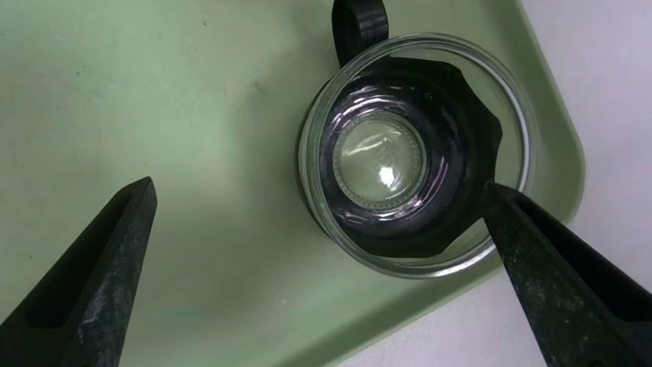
**Question:** Let me check the distance from the surface at (42,238) to the surface at (431,233). Tell me briefly.
**Answer:** I'd say 15.2 cm.

**Question:** How far is the surface at (556,249) located from the surface at (495,304)? Tell me briefly.
**Answer:** Just about 11.8 cm.

**Question:** Estimate the true distance between the surface at (576,119) and the surface at (369,287). Tell me briefly.
**Answer:** About 12.0 cm.

**Question:** Is the separation between the surface at (576,119) and the camera under 35 cm? Answer yes or no.
**Answer:** Yes.

